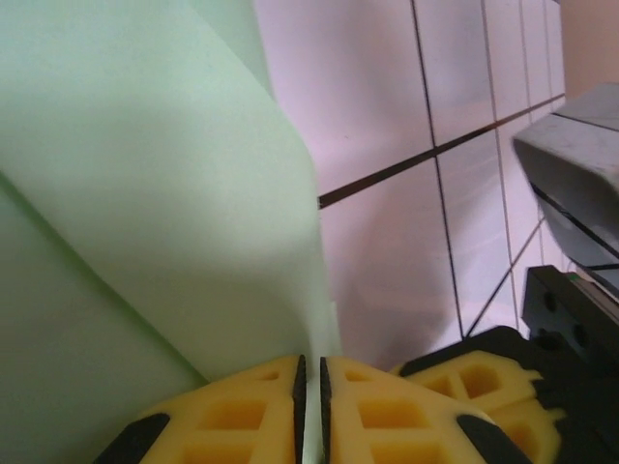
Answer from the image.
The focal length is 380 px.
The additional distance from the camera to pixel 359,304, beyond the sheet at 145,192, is 5.6 cm.
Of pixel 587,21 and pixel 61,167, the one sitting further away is pixel 587,21.
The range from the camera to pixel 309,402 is 10.8 cm.
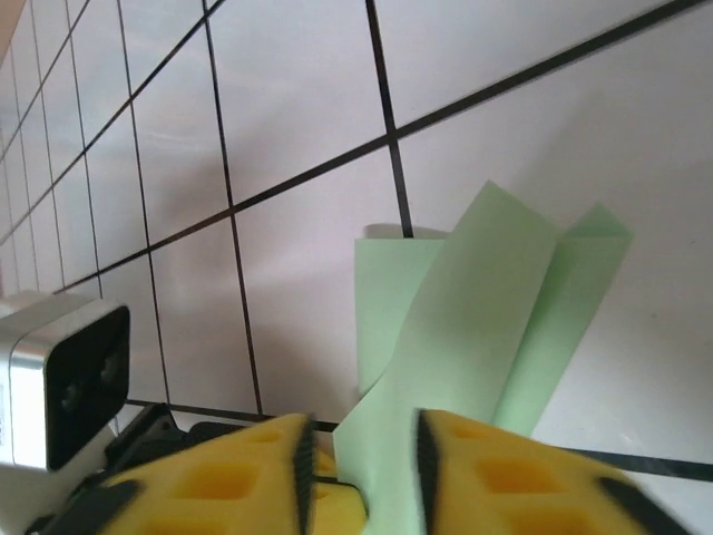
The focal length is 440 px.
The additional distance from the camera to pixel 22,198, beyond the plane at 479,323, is 37.9 cm.
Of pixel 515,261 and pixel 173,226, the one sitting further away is pixel 173,226.
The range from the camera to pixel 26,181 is 49.0 cm.
